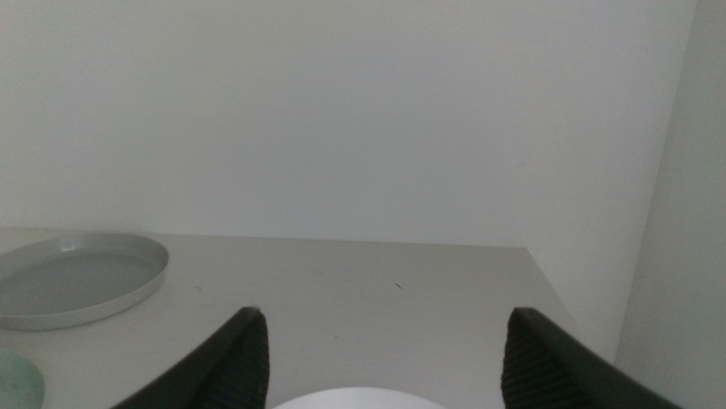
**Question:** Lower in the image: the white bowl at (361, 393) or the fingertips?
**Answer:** In the image, the white bowl at (361, 393) appears lower than the fingertips.

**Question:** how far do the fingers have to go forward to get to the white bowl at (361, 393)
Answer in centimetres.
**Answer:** About 18.9 cm along the axis.

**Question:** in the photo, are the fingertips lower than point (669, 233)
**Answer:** Yes.

